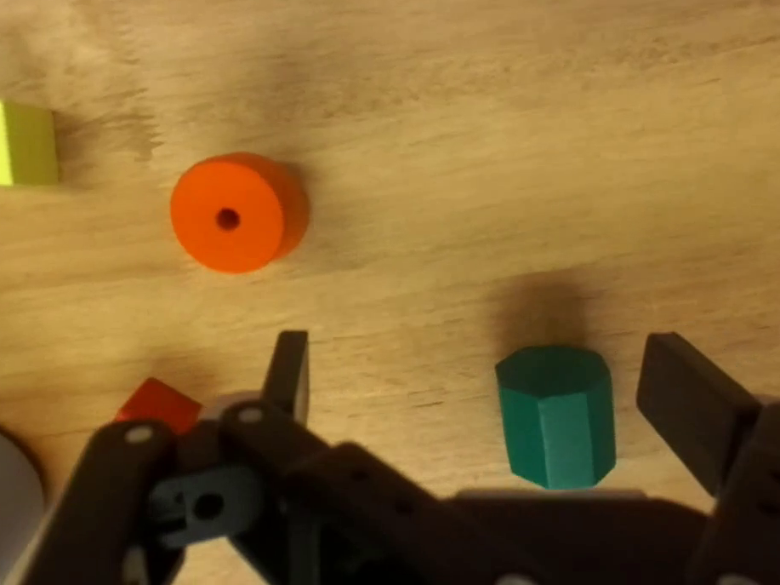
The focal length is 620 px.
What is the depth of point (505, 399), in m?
0.218
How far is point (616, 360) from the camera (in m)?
0.238
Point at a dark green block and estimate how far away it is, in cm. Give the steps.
Position in the image: (559, 422)
Edges: (502, 421), (614, 413)
Size in the image = sqrt((614 - 502)**2 + (421 - 413)**2) = 112 px
Real size ~ 3.8 cm
Distance from the camera = focal length * real size / size in the image = 620 * 3.8 / 112 = 21.0 cm
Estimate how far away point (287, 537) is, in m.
0.099
